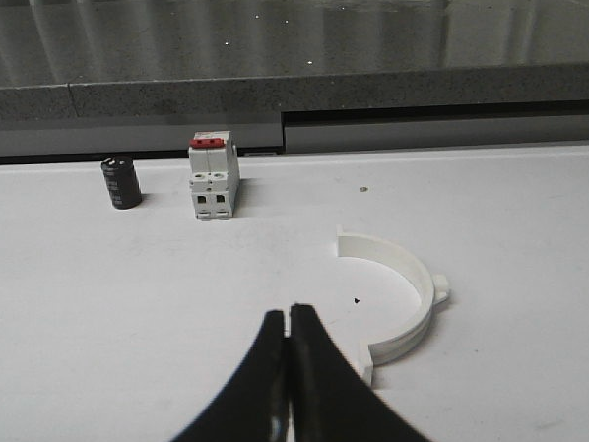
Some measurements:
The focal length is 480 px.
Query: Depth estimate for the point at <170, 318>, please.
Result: The depth is 35.6 cm.
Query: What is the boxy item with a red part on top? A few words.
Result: A circuit breaker
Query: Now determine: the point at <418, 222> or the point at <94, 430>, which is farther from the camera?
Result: I think the point at <418, 222>.
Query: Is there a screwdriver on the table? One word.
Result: No
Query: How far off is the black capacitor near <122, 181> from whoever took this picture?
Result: The black capacitor near <122, 181> sits about 47.1 cm away.
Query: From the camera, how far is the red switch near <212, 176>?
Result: The camera is 44.7 cm from the red switch near <212, 176>.
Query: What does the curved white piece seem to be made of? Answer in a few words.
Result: White plastic
